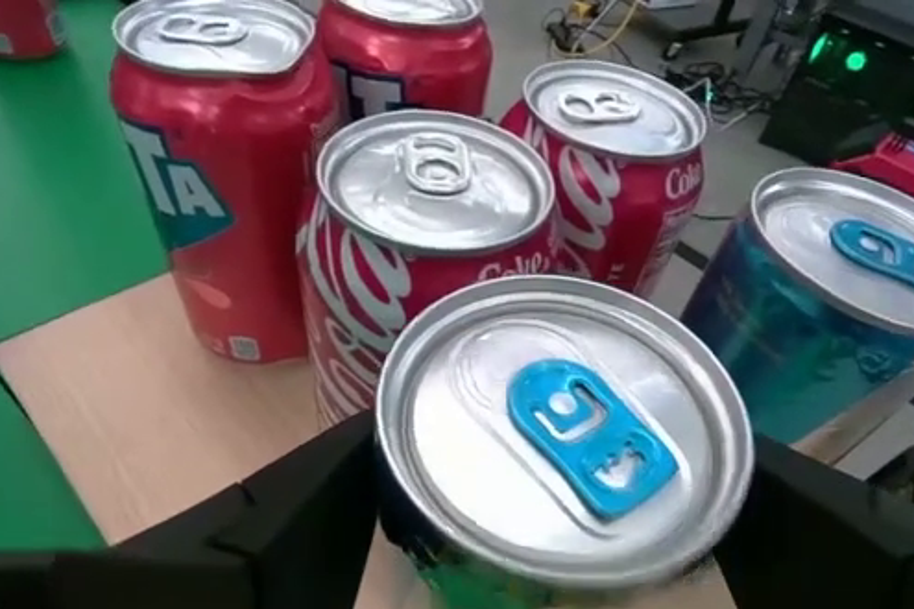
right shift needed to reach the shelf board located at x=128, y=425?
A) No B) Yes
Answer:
A)
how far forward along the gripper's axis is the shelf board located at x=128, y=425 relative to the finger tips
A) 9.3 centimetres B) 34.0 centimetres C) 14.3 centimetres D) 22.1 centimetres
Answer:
A)
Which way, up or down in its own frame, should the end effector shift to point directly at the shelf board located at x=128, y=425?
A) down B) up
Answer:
A)
